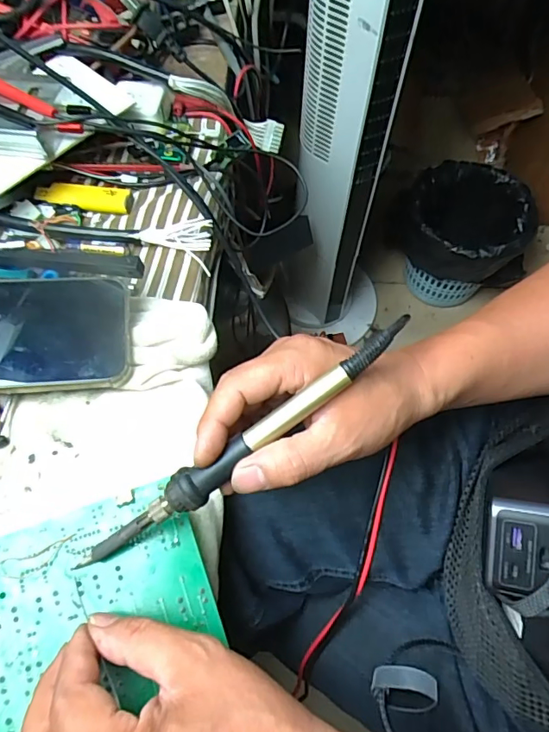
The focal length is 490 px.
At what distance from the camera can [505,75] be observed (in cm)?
122.6

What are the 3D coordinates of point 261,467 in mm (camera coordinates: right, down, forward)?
(-6, 52, 254)

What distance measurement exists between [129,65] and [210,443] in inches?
13.65

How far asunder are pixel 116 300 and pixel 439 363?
0.214 meters

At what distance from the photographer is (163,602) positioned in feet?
0.888

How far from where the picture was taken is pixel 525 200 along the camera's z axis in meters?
0.986

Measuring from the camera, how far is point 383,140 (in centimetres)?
66.5

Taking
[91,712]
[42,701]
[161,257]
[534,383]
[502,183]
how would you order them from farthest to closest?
[502,183] → [161,257] → [534,383] → [42,701] → [91,712]

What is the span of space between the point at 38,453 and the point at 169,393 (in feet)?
0.287

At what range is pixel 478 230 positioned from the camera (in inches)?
38.04

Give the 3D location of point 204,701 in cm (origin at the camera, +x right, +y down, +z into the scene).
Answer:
(-2.9, 13.7, 20.0)

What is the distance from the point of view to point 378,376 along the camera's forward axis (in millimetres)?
278

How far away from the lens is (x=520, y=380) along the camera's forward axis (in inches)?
12.64

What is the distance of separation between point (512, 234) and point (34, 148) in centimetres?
89.3

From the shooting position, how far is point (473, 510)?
0.363m

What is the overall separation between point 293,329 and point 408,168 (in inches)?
20.69

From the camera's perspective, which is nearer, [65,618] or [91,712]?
[91,712]

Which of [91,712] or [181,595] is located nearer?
[91,712]

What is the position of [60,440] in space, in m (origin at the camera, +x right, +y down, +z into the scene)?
(-0.135, 0.047, 0.310)

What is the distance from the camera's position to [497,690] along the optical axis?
0.289m

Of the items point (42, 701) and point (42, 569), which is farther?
point (42, 569)

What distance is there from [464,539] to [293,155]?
0.847 m

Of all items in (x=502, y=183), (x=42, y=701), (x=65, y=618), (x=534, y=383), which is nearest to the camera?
(x=42, y=701)
